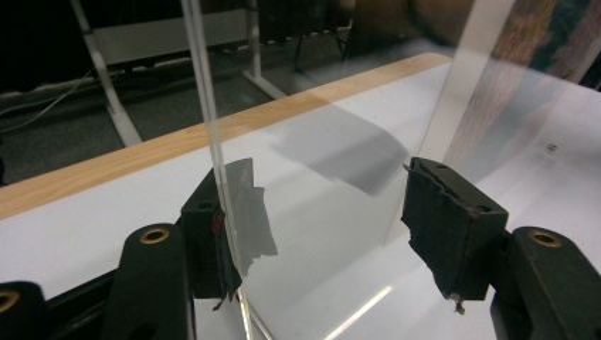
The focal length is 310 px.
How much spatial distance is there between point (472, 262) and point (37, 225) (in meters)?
0.27

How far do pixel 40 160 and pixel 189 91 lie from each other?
76.3 centimetres

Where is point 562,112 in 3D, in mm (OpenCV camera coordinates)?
(321, -71, 375)

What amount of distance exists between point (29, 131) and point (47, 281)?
5.283 feet

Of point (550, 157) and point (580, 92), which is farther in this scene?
point (580, 92)

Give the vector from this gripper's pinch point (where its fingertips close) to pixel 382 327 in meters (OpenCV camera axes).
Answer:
(0.035, 0.085, 0.057)

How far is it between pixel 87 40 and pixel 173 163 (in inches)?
52.29

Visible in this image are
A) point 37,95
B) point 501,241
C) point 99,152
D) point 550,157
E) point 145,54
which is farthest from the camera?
point 37,95

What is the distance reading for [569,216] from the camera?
9.40 inches

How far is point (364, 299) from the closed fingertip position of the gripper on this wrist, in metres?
0.10

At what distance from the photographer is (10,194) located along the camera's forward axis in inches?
9.87

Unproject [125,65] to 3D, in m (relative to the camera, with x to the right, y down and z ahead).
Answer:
(-1.004, -0.600, 1.752)

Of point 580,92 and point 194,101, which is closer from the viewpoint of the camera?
point 580,92

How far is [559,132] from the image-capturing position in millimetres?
337

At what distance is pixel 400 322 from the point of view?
6.75 inches

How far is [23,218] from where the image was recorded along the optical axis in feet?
0.71

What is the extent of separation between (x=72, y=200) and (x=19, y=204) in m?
0.05

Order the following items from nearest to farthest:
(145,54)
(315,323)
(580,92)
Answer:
1. (315,323)
2. (580,92)
3. (145,54)

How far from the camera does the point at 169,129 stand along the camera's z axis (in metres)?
1.43

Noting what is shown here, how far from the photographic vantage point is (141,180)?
0.826ft

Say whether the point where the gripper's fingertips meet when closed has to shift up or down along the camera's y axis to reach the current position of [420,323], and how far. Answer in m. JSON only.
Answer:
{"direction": "down", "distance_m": 0.084}

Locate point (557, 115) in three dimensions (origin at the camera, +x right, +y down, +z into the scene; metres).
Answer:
(0.310, -0.066, 0.368)

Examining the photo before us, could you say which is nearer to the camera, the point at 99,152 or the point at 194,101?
the point at 99,152

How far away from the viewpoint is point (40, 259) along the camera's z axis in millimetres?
193

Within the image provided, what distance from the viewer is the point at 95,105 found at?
155.2 centimetres

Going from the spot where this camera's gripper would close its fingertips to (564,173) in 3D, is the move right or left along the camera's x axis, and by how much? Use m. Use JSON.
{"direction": "right", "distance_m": 0.233}
